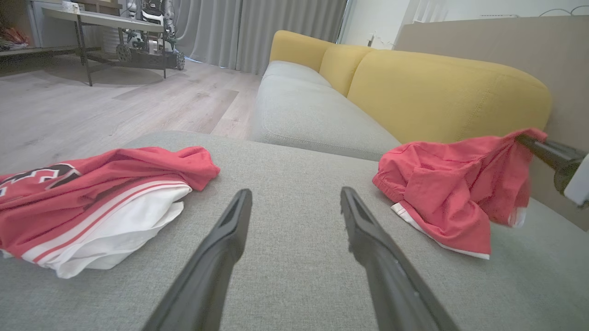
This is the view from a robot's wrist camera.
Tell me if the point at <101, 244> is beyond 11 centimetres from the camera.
Yes.
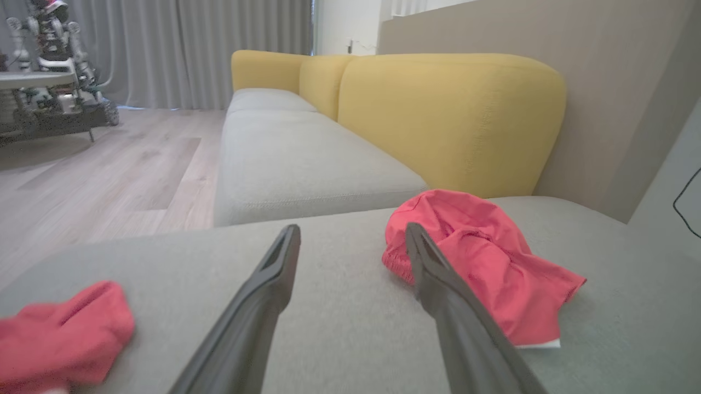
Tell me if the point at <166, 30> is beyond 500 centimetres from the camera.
No.
